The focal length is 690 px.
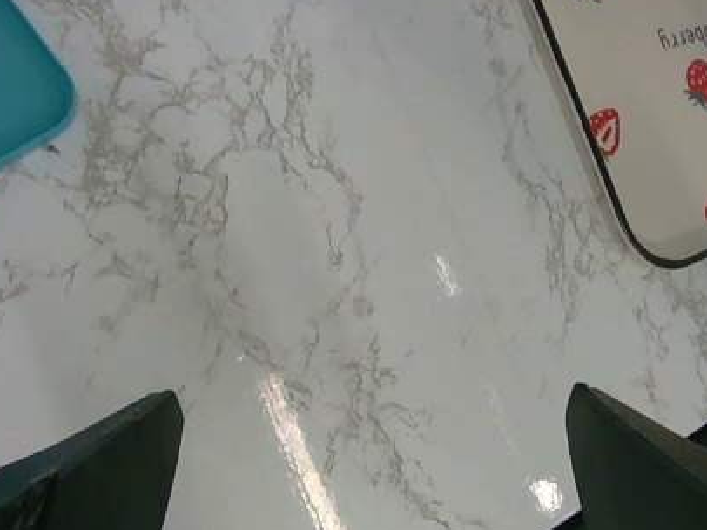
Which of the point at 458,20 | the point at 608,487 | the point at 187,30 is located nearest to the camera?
the point at 608,487

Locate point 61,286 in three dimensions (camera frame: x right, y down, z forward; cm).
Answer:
(-13.8, 1.1, 32.6)

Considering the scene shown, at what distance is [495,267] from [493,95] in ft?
0.38

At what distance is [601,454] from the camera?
12.2 centimetres

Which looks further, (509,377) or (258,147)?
(509,377)

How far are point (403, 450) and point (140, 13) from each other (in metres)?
0.27

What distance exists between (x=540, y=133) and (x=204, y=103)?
0.22 m

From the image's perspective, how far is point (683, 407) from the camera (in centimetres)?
45.9

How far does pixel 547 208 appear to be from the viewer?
450 mm

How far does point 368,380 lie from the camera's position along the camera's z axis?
37.4 cm

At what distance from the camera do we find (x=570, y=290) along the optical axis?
1.451 ft

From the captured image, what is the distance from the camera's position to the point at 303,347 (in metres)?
0.36

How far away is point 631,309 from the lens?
45.9 centimetres

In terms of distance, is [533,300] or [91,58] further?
[533,300]

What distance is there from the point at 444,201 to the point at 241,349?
0.16m

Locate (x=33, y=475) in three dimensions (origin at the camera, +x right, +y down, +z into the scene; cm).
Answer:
(-4.5, 2.9, 9.4)

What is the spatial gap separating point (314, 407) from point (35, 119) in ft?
0.65

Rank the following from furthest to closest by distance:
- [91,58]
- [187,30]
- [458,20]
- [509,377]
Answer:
[458,20] > [509,377] > [187,30] > [91,58]

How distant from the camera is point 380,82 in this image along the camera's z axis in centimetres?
42.1

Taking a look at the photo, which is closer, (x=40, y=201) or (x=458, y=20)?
(x=40, y=201)

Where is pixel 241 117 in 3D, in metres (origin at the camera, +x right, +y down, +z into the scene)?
(-0.061, -0.079, 0.381)

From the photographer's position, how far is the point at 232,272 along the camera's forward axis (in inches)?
14.13

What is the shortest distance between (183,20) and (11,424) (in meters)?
0.23
